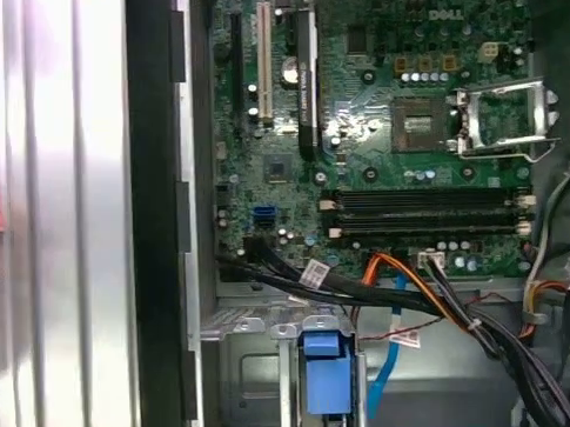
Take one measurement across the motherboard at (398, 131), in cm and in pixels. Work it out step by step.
Real size ≈ 23.6 cm
Endpoints: (215, 131), (523, 131)
Apparent size = 523 − 215 = 308 px
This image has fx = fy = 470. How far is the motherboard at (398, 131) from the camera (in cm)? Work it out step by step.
Distance = focal length × real size / apparent size = 470 × 23.6 / 308 = 36.0 cm
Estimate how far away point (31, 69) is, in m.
0.38
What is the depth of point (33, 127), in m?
0.38
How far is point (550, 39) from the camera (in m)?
0.34
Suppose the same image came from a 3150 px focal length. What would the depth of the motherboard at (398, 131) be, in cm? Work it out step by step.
Distance = focal length × real size / apparent size = 3150 × 23.6 / 308 = 241.4 cm
